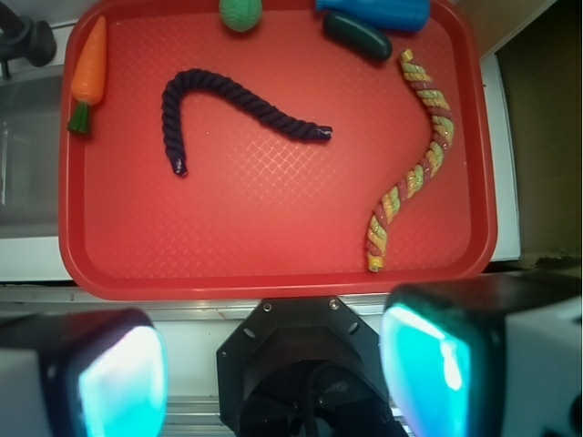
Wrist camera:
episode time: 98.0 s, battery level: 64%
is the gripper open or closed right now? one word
open
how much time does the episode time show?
98.0 seconds
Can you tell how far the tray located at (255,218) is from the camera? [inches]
10.9
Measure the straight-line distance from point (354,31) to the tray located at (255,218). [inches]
7.7
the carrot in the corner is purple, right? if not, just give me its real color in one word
orange
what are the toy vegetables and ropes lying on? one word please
tray
